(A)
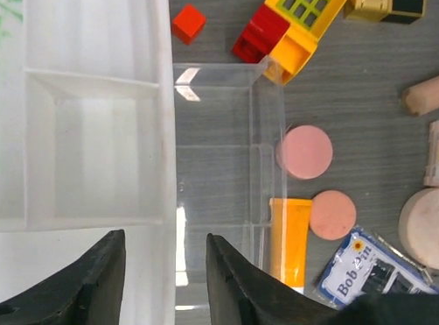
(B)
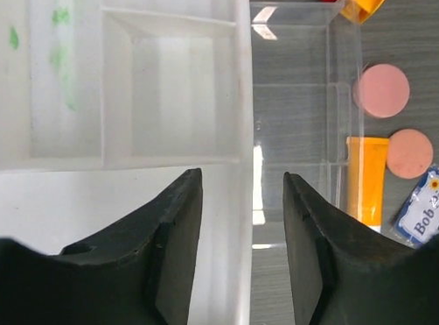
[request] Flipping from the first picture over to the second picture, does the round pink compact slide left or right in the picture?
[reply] right
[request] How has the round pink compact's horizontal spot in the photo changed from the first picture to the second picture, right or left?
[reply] right
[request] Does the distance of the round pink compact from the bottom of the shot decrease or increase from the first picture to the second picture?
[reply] increase
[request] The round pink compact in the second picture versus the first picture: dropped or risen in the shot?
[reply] risen
